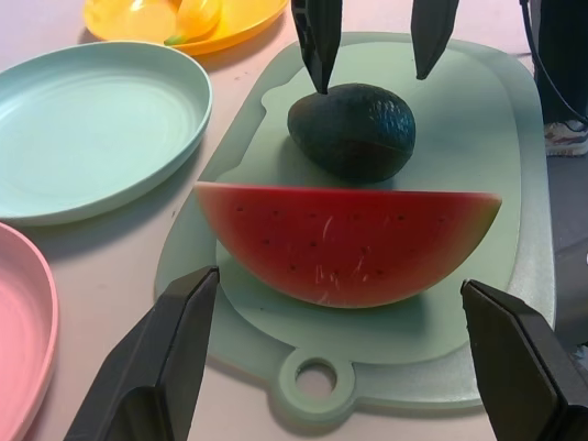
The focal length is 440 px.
the pink plate @ <4, 297> is the destination; in depth from the camera, the yellow plate @ <146, 21> goes closer
Moving the yellow plate @ <146, 21> over to the watermelon wedge requires a horizontal shift in the frame to the right.
If the yellow plate @ <146, 21> were picked up and set down at the pink plate @ <4, 297>, it would have traveled across the image to the left.
The way the watermelon wedge must go, vertically in the frame, to land at the yellow plate @ <146, 21> is up.
Sliding the pink plate @ <4, 297> over to the yellow plate @ <146, 21> would move it in the image in this vertical direction: up.
